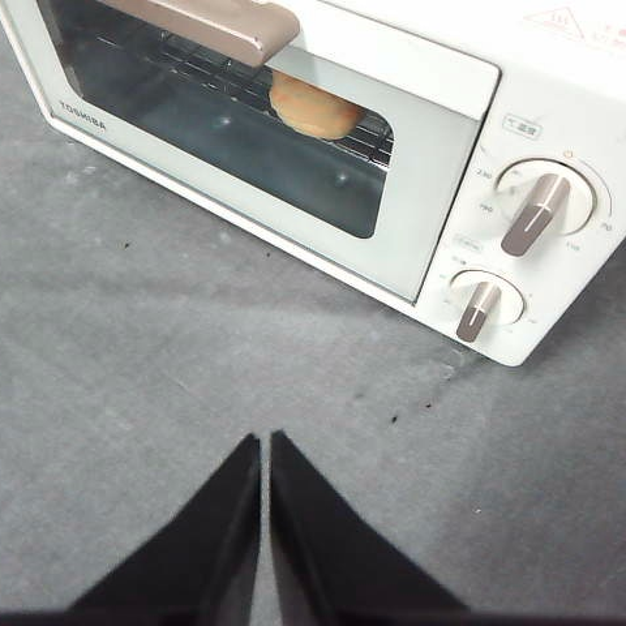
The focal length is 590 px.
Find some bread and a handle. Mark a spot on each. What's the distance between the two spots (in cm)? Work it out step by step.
Bread: at (316, 107), depth ~ 31.5 cm
Handle: at (219, 20), depth ~ 22.7 cm
Difference in the image plane ~ 4.5 cm
Depth difference = 31.5 - 22.7 = 8.8 cm
Total distance = sqrt(difference in the image plane**2 + depth difference**2) = sqrt(4.5**2 + 8.8**2) = 9.9 cm
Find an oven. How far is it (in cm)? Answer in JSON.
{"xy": [565, 118], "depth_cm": 20.0}
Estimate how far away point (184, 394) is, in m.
0.36
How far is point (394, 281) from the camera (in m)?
0.34
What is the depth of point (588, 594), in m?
0.30
